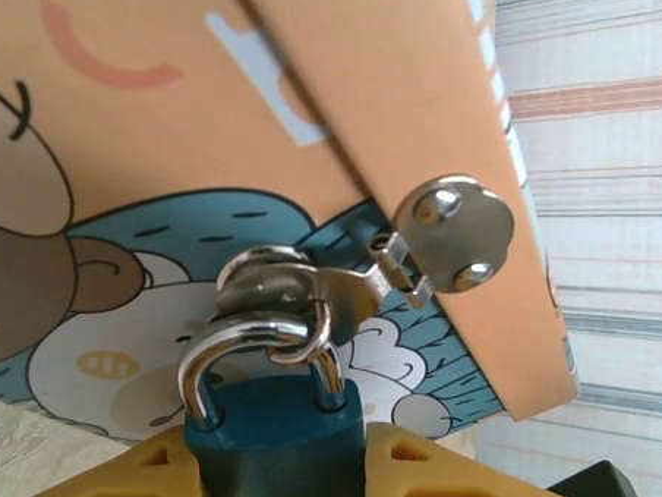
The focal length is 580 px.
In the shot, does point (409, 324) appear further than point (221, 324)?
Yes

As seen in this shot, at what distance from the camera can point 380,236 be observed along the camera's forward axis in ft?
0.220

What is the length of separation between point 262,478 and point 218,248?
33 mm

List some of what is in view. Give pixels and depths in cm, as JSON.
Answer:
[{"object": "box", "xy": [109, 78], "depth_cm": 4.8}, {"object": "blue padlock", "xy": [274, 437], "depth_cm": 7.6}]

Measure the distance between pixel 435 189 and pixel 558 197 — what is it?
603 mm

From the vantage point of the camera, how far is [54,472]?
155 millimetres

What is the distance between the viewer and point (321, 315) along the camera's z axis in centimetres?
7.0

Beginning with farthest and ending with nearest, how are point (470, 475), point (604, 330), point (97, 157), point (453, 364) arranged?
point (604, 330), point (453, 364), point (470, 475), point (97, 157)

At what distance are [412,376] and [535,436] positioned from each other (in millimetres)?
572

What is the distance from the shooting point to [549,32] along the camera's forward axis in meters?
0.636

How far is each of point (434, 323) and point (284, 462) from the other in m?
0.032

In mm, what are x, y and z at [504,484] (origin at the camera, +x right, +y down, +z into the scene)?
(22, 30, 73)

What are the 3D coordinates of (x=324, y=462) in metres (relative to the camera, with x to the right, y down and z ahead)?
(-0.001, 0.029, 0.078)

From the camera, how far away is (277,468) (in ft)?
0.249

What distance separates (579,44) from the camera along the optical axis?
0.623 m

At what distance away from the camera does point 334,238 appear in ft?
0.225

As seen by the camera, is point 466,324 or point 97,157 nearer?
point 97,157

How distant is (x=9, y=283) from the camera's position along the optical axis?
0.065 meters
